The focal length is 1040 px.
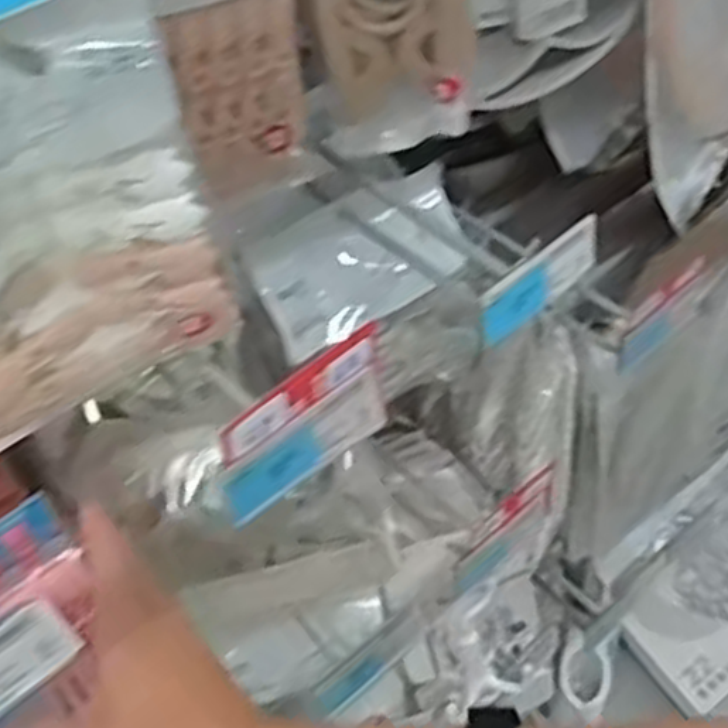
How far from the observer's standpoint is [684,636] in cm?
144.3

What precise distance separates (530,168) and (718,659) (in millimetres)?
874

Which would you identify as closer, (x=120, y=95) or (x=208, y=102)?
(x=120, y=95)

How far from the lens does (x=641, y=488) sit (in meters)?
1.038

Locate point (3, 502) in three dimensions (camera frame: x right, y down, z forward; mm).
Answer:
(-210, 79, 668)

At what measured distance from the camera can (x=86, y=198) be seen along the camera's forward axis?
402 millimetres

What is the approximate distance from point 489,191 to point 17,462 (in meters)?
0.449

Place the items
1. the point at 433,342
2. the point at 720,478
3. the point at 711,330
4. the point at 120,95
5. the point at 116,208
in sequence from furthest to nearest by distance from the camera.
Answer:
1. the point at 720,478
2. the point at 711,330
3. the point at 433,342
4. the point at 116,208
5. the point at 120,95

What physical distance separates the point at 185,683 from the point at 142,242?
7.96 inches

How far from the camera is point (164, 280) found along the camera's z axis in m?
0.439

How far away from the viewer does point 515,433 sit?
0.836m

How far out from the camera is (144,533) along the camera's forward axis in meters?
0.615

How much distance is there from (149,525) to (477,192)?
43.6 centimetres

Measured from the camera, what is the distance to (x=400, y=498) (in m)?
0.796

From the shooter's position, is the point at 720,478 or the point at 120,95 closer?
the point at 120,95

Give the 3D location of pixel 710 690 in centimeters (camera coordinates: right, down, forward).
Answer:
(47.5, 44.5, 143.1)

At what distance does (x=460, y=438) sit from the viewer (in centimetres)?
90.5

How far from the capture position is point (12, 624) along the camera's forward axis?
0.407m

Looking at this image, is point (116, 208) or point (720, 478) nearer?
point (116, 208)

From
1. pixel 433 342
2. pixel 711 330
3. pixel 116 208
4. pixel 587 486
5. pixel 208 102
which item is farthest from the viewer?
pixel 587 486

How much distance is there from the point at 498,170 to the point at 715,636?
2.840 ft

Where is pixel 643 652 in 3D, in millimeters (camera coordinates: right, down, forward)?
(385, 393, 1440)

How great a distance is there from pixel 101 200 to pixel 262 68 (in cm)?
12.4
